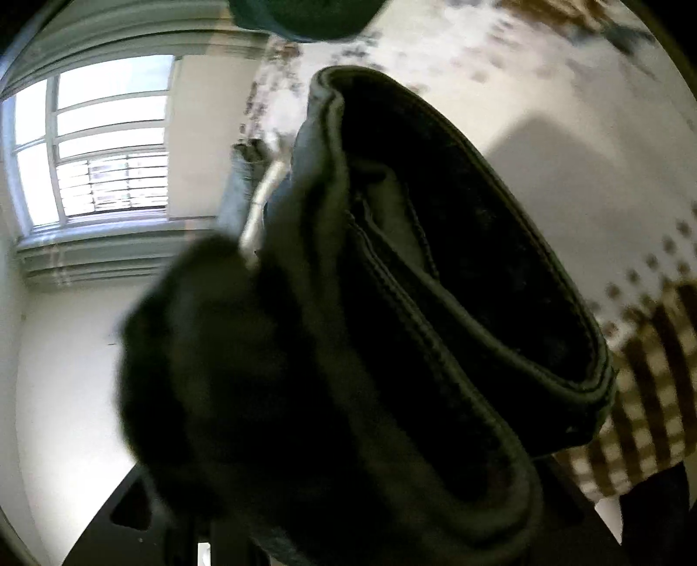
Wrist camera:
the surface at column 181, row 238 depth estimate: 1.802m
the surface at column 518, row 122 depth estimate: 0.086m
the surface at column 479, row 108 depth estimate: 0.099m
the surface at column 289, row 82 depth estimate: 0.274m
the surface at column 151, row 225 depth estimate: 1.573m
the surface at column 537, row 143 depth estimate: 0.083m
the surface at column 566, row 206 distance from lens: 0.080m
